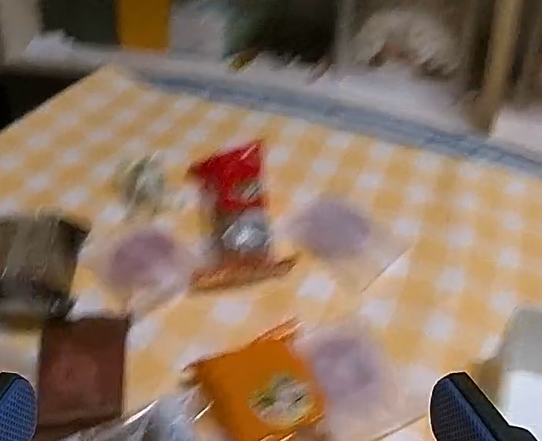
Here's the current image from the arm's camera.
(1) Which object has the greater depth, pixel (319, 273) or pixel (466, 436)?
Solution: pixel (319, 273)
(2) If I'm looking through this camera, how far away is pixel (241, 83) in centimeters?
Solution: 50 centimetres
(3) What's the distance from my viewpoint to pixel (172, 46) in centimeters?
Solution: 59 centimetres
(4) Give me the depth of pixel (368, 440). In centimeters, please.
Solution: 21 centimetres
(5) Along the viewing direction, how far away is pixel (456, 158) in centimeters?
Solution: 37 centimetres
(6) Pixel (368, 440) to pixel (258, 189), how far in centimeters?
Solution: 17 centimetres
